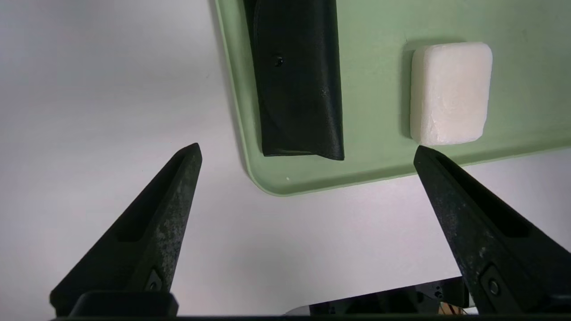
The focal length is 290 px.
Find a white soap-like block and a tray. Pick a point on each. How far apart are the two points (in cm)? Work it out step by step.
White soap-like block: pixel (451, 76), depth: about 23.8 cm
Tray: pixel (385, 27), depth: about 25.1 cm
Offset in the image plane: about 6.9 cm
Depth offset = 25.1 - 23.8 = 1.3 cm
Total distance = sqrt(offset in the image plane^2 + depth offset^2) = sqrt(6.9^2 + 1.3^2) = 7.0 cm
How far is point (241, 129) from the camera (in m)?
0.26
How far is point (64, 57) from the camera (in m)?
0.24
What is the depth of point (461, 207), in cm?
9.0
